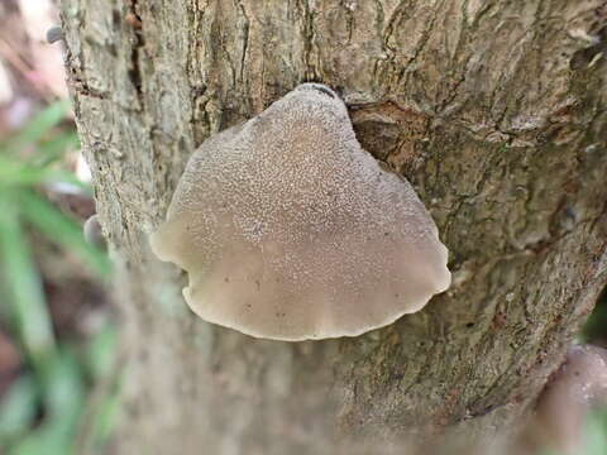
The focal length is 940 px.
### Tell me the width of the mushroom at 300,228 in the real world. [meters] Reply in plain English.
I'd put it at 0.051 m.

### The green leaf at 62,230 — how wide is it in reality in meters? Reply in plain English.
0.011 m, roughly.

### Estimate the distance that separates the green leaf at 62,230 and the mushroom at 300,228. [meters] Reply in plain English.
That's roughly 0.215 m.

